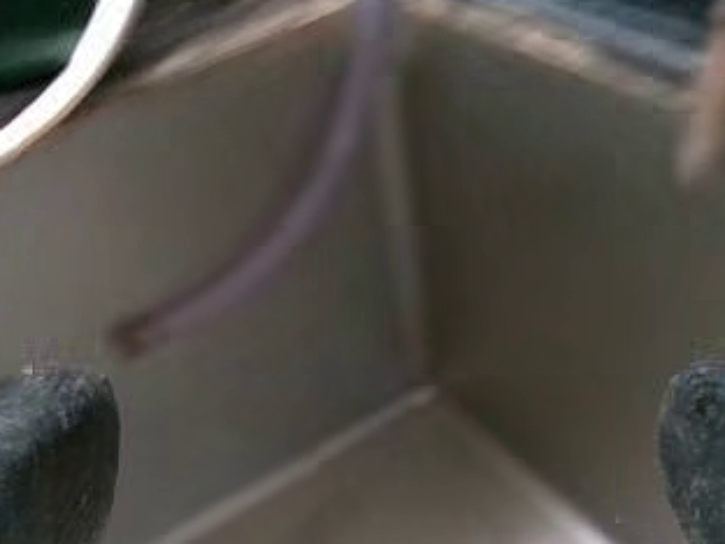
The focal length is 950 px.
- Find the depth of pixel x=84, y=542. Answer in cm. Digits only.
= 8.8
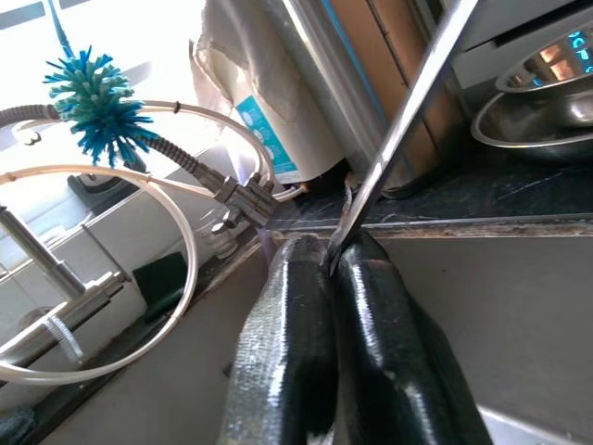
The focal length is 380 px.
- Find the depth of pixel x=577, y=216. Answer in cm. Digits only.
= 20.5
